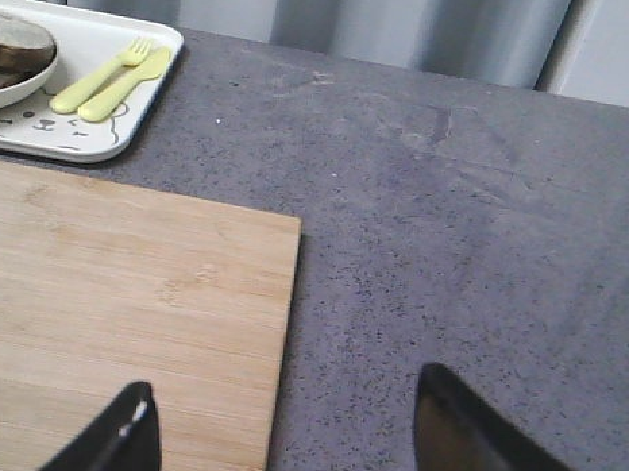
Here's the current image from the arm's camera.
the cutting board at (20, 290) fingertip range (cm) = 28.9
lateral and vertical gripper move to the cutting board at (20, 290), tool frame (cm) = left by 14.6 and down by 8.3
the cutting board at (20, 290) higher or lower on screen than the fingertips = higher
